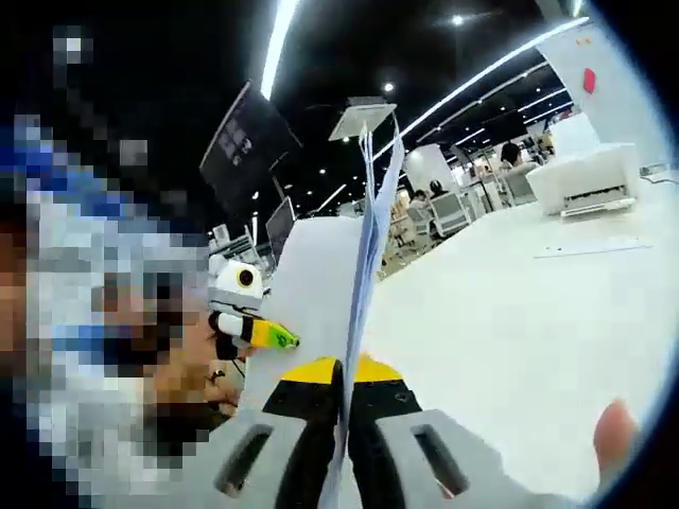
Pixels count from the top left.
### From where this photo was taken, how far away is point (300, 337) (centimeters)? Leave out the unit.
19.6

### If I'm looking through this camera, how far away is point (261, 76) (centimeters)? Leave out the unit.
146.7

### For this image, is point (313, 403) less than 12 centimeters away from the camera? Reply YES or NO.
YES.

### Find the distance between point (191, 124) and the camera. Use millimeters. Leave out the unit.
1871

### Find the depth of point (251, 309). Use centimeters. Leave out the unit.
27.4

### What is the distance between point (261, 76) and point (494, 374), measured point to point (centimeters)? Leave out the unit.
239.6

